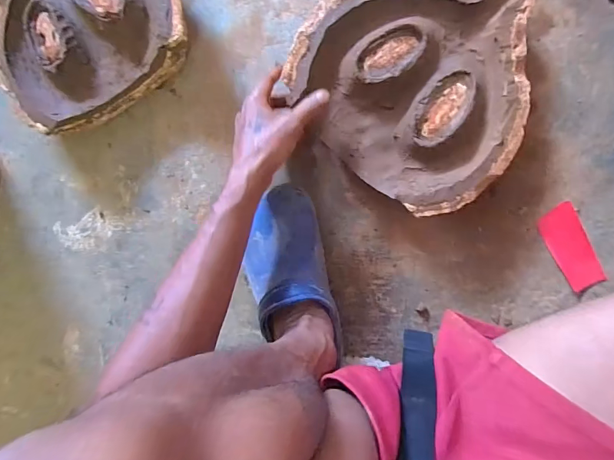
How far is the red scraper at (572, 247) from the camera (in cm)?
47.5
